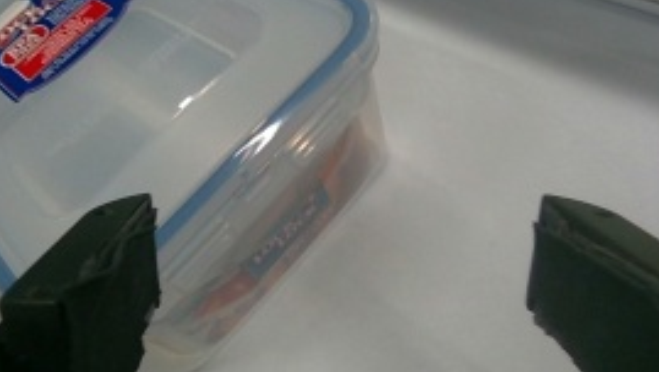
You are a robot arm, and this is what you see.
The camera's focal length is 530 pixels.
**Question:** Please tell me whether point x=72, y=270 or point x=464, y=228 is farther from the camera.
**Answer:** Point x=464, y=228.

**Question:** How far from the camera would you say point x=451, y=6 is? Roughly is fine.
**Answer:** 24 cm.

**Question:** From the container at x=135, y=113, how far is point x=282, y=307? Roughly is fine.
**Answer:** 8 cm.

